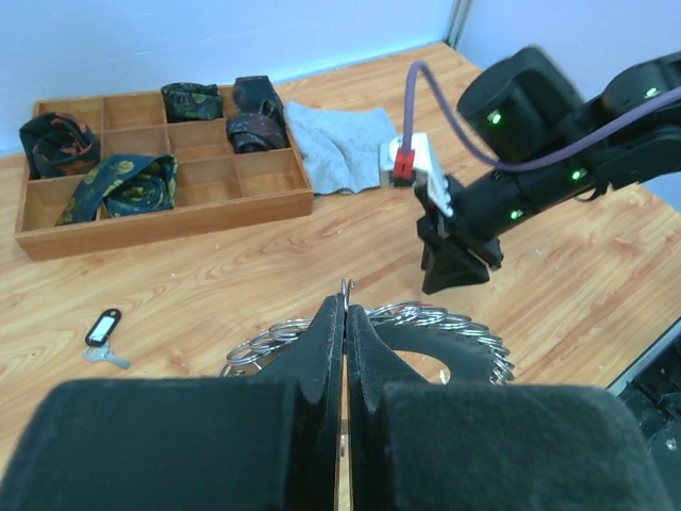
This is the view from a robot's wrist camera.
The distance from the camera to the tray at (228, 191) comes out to 591 mm.
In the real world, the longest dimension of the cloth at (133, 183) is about 128 mm.
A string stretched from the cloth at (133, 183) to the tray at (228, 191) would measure 122 mm.
